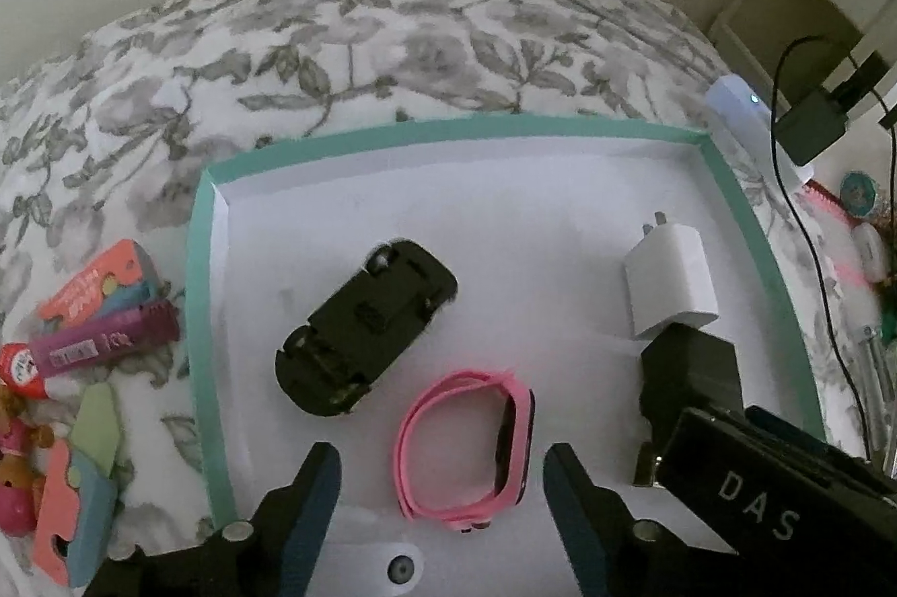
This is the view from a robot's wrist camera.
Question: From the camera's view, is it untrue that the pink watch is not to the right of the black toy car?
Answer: yes

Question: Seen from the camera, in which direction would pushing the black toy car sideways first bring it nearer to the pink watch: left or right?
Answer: right

